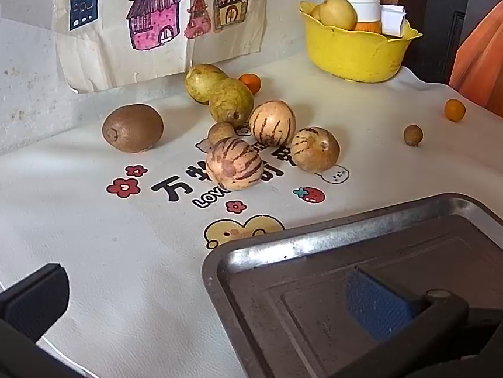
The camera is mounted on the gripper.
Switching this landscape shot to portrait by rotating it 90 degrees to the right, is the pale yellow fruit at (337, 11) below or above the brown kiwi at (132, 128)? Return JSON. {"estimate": "below"}
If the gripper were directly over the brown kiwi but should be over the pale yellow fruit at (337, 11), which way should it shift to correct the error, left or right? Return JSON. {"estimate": "right"}
